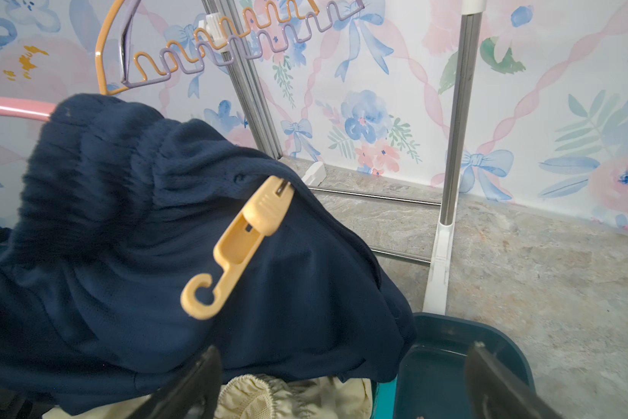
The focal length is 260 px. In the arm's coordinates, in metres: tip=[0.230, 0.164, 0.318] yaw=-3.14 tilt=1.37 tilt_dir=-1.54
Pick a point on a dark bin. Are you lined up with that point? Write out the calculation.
Dark bin: at (494, 343)
Going straight down, the gripper lands: below the image
Error right in the image ≈ 0.153 m
Error up in the image ≈ 0.128 m
Image right, in the arm's axes = (cos(yaw), sin(yaw)) = (cos(-3.14), sin(-3.14)) = (-1.000, -0.002)
Image up, in the arm's axes = (-sin(yaw), cos(yaw)) = (0.002, -1.000)
Move = error right · image right + error up · image up = 0.153 · (-1.000, -0.002) + 0.128 · (0.002, -1.000) = (-0.153, -0.128) m
Goal = tip + move = (0.230, 0.164) + (-0.153, -0.128) = (0.077, 0.036) m
Length of the move = √((-0.153)² + (-0.128)²) = 0.199 m
Lined up (within 0.02 m)? 0.199 ≥ 0.02, so no
